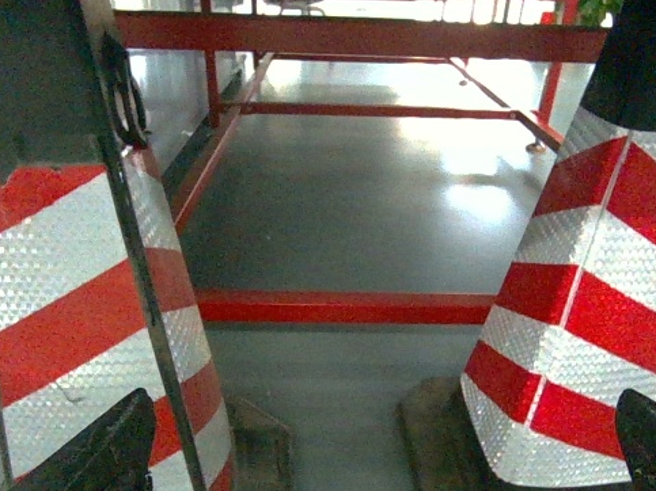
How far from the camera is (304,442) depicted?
32.28 inches

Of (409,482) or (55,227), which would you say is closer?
(55,227)

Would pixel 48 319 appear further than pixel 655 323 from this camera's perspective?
No

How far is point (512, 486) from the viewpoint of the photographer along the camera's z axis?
0.64 m

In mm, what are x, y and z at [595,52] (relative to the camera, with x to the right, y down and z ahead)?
(276, -200, 578)

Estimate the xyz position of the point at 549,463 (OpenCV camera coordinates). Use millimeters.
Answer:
(259, 256, 620)

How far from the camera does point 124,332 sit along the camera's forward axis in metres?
0.45

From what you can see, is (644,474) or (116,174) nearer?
(644,474)

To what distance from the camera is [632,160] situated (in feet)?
1.66

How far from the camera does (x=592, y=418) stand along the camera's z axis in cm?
60.1

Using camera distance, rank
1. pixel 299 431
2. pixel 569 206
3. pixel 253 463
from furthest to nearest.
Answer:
pixel 299 431
pixel 253 463
pixel 569 206

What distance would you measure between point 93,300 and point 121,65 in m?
0.18

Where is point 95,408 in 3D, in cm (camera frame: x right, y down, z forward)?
(-20.1, 14.2, 47.1)

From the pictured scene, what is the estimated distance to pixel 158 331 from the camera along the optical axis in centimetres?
45.7

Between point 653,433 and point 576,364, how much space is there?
1.792 ft

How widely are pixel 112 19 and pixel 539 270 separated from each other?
1.554 ft

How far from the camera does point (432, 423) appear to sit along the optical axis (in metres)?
0.82

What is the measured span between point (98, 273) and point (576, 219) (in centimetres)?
44.6

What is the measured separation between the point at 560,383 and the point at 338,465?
35.4 cm

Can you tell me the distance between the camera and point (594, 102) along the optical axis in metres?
0.55

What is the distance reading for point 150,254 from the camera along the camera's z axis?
17.60 inches

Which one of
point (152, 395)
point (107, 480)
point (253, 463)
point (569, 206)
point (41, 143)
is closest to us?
point (107, 480)

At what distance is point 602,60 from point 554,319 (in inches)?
10.23
